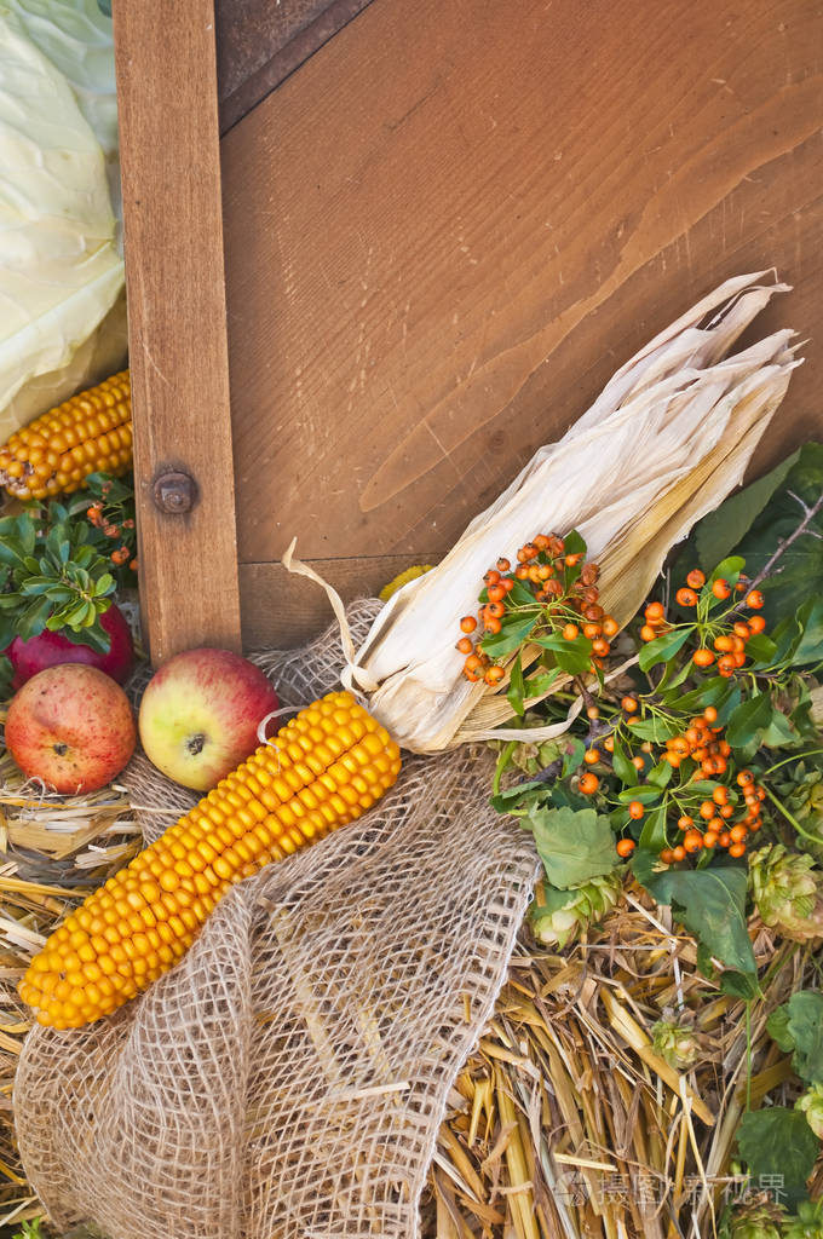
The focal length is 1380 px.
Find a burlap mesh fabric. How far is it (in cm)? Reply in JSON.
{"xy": [293, 1024], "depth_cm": 51.8}
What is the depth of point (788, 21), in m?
0.573
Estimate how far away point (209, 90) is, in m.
0.563
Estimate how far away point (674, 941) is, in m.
0.531
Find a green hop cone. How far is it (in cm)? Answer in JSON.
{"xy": [573, 910], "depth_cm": 52.6}
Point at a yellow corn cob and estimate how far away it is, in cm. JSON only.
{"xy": [209, 860], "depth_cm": 54.7}
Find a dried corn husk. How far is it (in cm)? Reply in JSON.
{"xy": [593, 495], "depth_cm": 56.6}
